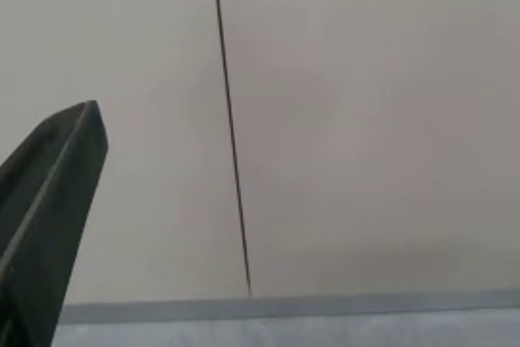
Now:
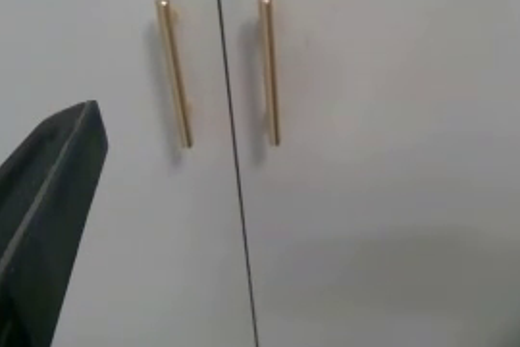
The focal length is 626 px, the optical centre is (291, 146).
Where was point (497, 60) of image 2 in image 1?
out of view
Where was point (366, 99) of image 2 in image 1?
out of view
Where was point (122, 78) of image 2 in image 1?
out of view
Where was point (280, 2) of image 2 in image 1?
out of view
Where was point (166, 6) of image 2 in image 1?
out of view
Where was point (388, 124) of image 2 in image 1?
out of view
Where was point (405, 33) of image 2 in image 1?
out of view
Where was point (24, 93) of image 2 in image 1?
out of view
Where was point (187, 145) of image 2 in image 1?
out of view
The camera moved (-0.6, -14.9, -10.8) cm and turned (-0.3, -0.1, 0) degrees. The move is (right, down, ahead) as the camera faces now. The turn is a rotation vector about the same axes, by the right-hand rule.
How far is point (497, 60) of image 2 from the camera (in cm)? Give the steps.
In image 1: out of view, so can't triangulate
Depth ≈ 54.9 cm
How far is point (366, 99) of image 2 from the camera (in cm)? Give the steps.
In image 1: out of view, so can't triangulate
Depth ≈ 56.6 cm
